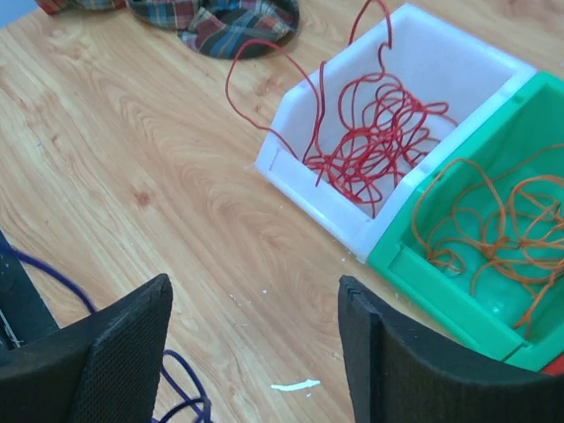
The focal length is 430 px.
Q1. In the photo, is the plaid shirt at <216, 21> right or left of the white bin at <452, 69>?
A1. left

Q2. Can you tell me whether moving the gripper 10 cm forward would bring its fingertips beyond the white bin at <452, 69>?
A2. no

